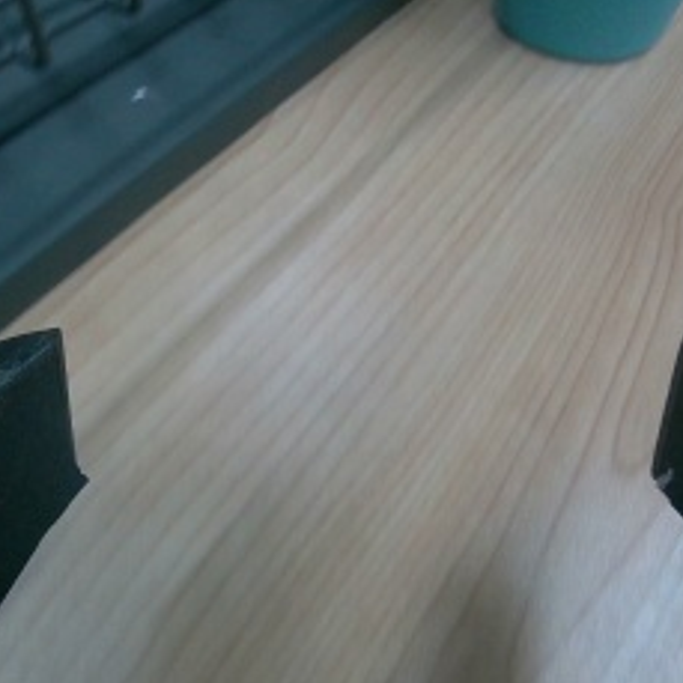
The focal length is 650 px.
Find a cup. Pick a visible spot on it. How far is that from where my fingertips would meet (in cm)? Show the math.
Where the fingertips would meet: at (359, 380), depth ≈ 11.4 cm
Cup: at (586, 19), depth ≈ 20.3 cm
Ahead = object depth - fingertip depth = 20.3 - 11.4 = 8.9 cm
Right of the fingertips ≈ 7.9 cm
Down from the fingertips ≈ -10.8 cm
Straight-line distance = √(ahead² + right² + down²) = √(8.9² + 7.9² + (-10.8)²) = 16.1 cm
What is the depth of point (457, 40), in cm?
22.4
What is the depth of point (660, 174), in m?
0.185
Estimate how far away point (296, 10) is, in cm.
20.4
